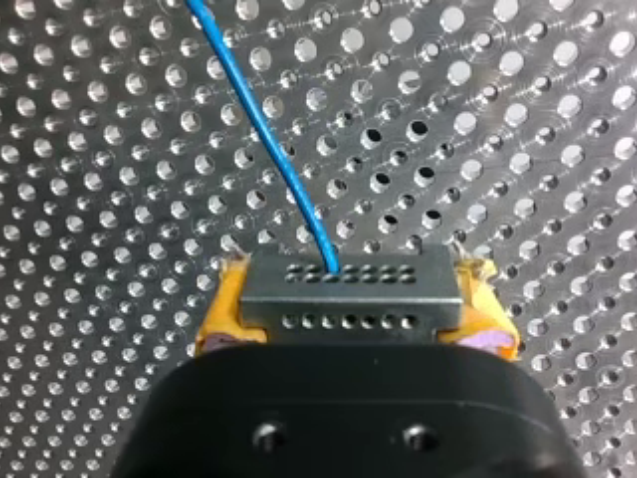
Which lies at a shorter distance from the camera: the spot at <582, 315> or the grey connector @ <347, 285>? the grey connector @ <347, 285>
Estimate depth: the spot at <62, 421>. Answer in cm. 41.4 cm
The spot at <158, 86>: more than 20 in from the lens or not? no
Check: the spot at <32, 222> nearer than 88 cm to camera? yes
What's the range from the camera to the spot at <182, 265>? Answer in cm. 34.2 cm
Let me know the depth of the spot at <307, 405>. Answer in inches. 3.1 in
